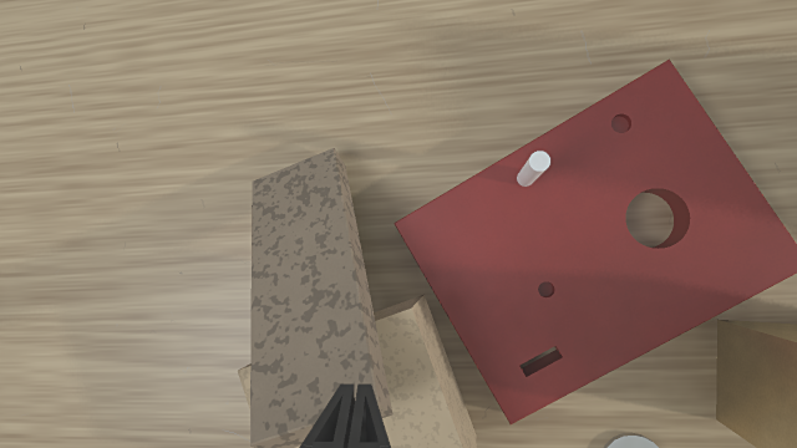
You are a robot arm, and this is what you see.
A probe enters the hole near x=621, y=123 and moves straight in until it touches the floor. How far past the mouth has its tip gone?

0.004 m

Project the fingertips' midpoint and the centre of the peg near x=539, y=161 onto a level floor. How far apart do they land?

0.083 m

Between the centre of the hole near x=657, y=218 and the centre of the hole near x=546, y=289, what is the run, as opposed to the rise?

0.051 m

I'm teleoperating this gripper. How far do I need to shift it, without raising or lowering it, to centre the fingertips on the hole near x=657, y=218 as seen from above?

0.111 m

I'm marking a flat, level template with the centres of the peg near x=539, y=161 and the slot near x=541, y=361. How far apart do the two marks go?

0.073 m

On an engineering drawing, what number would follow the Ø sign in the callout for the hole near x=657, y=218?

0.024 m

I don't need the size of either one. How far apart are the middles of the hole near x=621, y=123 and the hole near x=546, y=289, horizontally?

0.072 m

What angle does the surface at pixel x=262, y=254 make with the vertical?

55°

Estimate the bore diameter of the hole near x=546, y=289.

0.006 m

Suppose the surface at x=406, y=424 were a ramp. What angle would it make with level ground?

0°

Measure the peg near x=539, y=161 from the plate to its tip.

0.039 m

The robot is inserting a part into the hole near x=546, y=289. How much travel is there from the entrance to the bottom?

0.005 m

